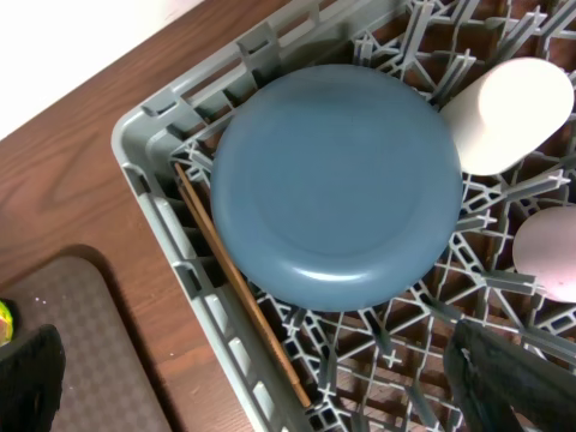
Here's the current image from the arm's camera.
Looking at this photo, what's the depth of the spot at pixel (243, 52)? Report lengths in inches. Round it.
13 inches.
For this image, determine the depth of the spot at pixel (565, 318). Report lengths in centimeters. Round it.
Roughly 34 centimeters from the viewpoint.
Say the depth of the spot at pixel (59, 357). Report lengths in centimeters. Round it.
9 centimeters, roughly.
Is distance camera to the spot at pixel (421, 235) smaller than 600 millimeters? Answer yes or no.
Yes
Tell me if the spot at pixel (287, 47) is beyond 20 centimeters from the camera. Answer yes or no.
Yes
